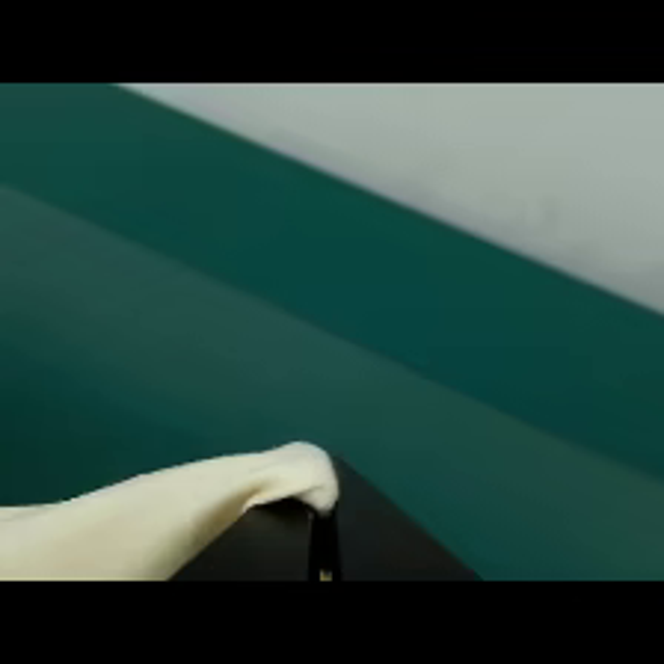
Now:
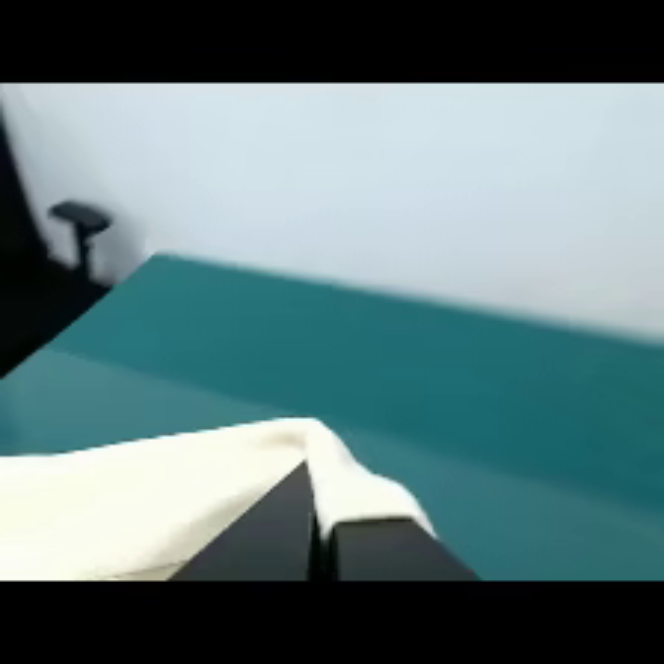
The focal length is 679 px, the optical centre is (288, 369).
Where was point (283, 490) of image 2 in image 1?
on the gripper
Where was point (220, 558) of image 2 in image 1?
on the gripper
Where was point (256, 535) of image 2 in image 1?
on the gripper
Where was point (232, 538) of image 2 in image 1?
on the gripper
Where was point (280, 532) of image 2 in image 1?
on the gripper
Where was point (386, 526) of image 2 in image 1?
on the gripper
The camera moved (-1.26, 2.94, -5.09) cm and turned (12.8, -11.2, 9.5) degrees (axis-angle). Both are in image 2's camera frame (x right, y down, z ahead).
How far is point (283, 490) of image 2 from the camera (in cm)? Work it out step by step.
Match in image 1: it moves with the camera, so can't triangulate
Estimated depth ≈ 14.4 cm
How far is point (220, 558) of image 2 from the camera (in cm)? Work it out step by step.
Match in image 1: it moves with the camera, so can't triangulate
Estimated depth ≈ 11.1 cm
